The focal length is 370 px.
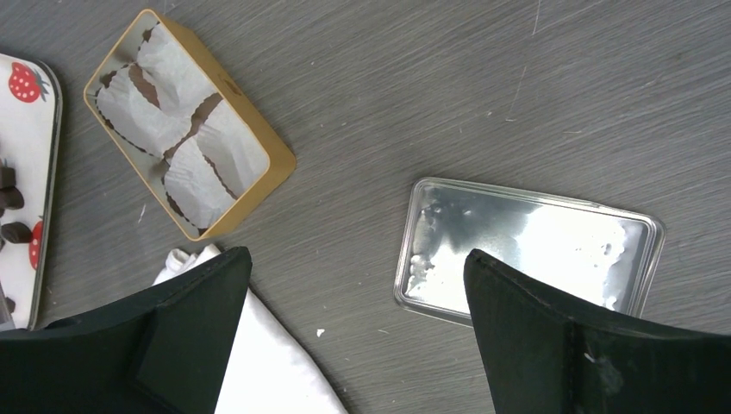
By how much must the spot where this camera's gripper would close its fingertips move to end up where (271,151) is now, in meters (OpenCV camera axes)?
(-0.074, -0.070, 0.170)

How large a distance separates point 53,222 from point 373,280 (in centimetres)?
41.0

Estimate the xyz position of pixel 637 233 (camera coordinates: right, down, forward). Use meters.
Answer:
(0.217, 0.017, 0.289)

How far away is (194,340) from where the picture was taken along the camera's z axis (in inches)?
4.02

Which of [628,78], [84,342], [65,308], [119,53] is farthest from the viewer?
[65,308]

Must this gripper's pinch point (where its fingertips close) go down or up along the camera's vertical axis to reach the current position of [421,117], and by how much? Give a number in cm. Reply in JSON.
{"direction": "up", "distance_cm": 10.0}

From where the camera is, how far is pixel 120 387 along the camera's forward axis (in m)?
0.071

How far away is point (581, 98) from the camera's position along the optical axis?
290mm

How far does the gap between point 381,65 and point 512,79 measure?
11.1cm

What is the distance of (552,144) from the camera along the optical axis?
29.9 cm

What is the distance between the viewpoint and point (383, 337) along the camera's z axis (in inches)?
14.03

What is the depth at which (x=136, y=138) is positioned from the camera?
37.7 cm

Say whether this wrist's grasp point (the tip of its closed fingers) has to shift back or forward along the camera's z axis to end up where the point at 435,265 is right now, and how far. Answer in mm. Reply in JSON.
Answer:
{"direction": "forward", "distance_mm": 185}

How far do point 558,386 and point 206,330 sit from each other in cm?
9.3

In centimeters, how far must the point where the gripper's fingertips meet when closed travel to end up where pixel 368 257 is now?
20.4

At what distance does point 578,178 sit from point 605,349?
0.273 meters

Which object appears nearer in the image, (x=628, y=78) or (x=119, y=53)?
(x=628, y=78)

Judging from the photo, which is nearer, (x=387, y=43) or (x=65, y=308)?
(x=387, y=43)

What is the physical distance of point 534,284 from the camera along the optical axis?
0.340 feet

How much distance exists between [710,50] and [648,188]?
0.340ft

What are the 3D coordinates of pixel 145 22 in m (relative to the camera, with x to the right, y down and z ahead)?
(-0.202, -0.177, 0.345)

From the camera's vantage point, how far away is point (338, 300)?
1.196 feet

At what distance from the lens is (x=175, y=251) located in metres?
0.401

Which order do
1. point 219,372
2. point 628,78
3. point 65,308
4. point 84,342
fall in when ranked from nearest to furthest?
1. point 84,342
2. point 219,372
3. point 628,78
4. point 65,308

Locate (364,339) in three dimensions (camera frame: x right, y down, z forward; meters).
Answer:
(0.003, 0.124, 0.362)

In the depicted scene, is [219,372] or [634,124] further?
[634,124]

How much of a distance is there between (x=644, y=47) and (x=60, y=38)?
0.577 metres
